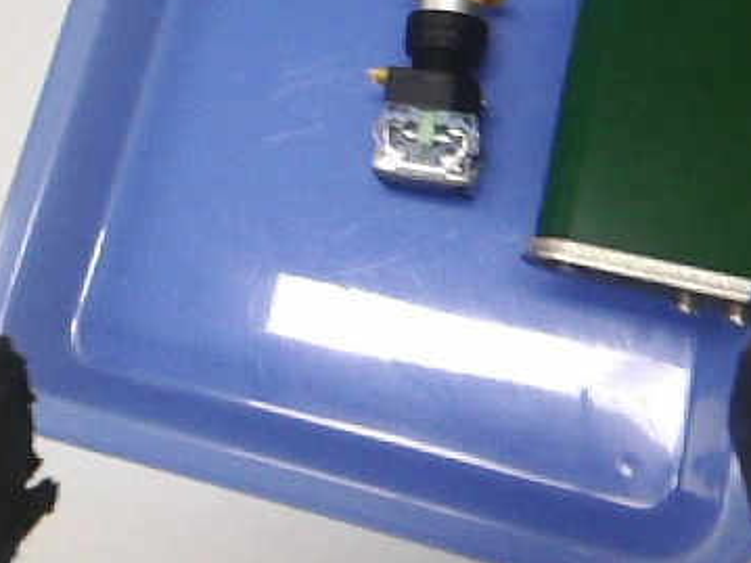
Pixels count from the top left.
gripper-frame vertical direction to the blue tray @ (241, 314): Down.
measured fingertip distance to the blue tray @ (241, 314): 0.251 meters.
